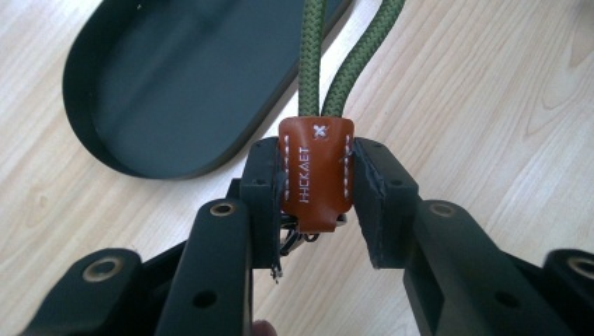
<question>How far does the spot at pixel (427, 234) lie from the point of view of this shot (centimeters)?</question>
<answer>about 6.7 cm</answer>
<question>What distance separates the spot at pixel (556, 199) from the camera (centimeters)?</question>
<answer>about 23.9 cm</answer>
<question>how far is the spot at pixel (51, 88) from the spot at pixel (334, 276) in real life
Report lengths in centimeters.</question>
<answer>about 29.0 cm</answer>
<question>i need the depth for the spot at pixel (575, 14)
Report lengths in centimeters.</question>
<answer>about 25.3 cm</answer>
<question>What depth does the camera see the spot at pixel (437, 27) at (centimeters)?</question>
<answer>about 25.6 cm</answer>
